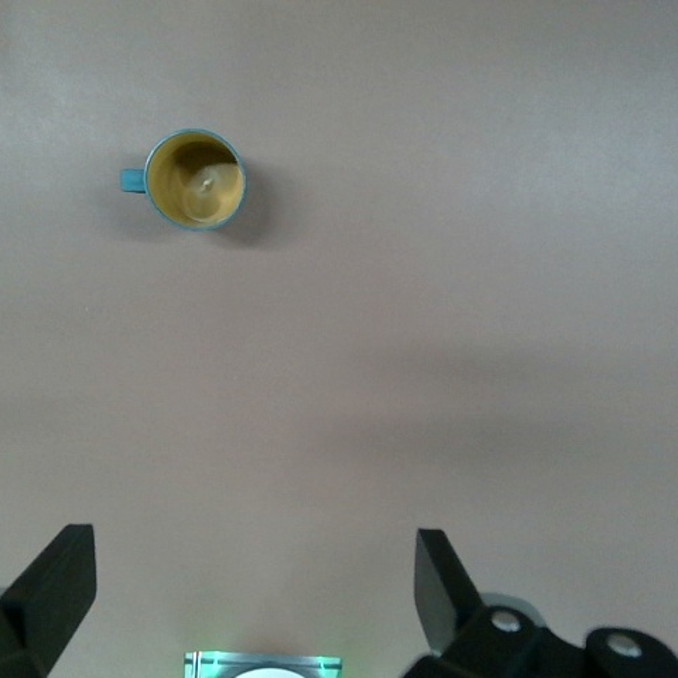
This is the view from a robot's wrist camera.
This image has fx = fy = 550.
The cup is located 17.5 in from the end effector's fingertips.
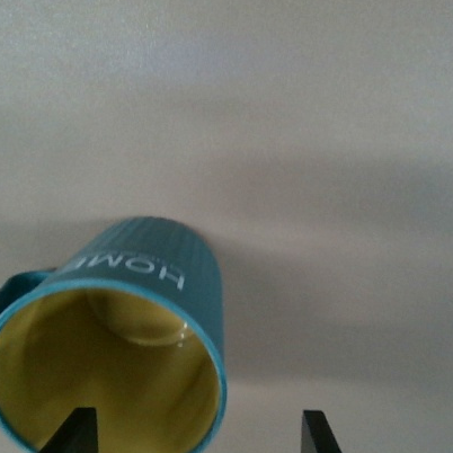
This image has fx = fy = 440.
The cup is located 4.0 in from the end effector's fingertips.
